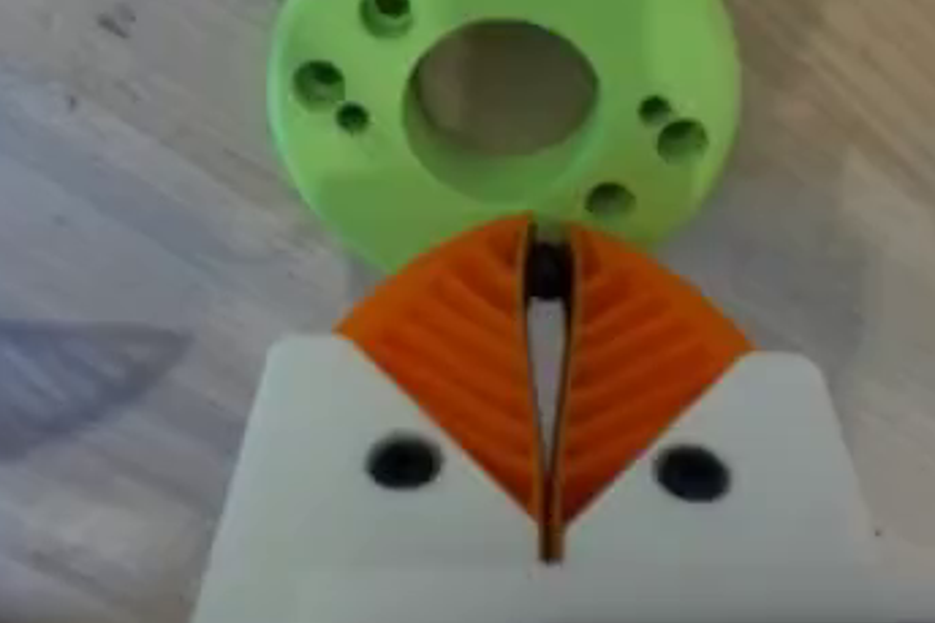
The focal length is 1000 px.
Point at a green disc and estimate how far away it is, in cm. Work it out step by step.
Position in the image: (371, 63)
Endpoints: (266, 80), (731, 30)
Size in pixels = √((731 - 266)² + (80 - 30)²) = 468 px
True size ≈ 9.1 cm
Distance from the camera = focal length × true size / size in pixels = 1000 × 9.1 / 468 = 19.4 cm
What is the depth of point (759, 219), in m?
0.22
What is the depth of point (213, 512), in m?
0.27
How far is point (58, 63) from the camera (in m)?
0.20
